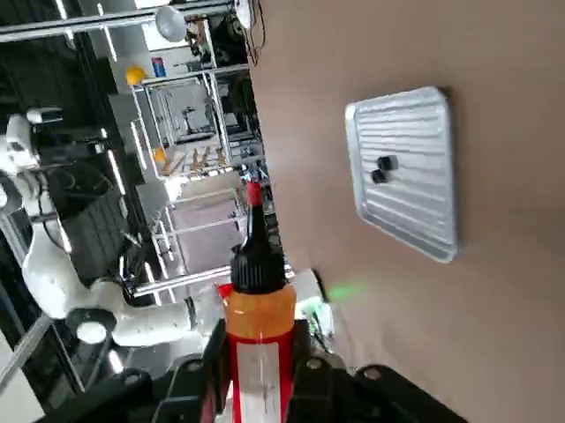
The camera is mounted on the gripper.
Looking at this photo, what's the depth of the orange oil bottle at <258, 331>? A rough figure will do. Tell me briefly. About 125 millimeters from the camera.
is pixel <386, 243> more distant from the lens than pixel <510, 70> yes
How far is pixel <510, 70> from the orange oil bottle at <258, 331>? A rough figure will do. Tell me briefly. Somewhere around 288 millimeters.
What distance separates pixel <546, 115> from the camera? A rough figure will do. Tell me briefly. 251 millimeters, roughly.
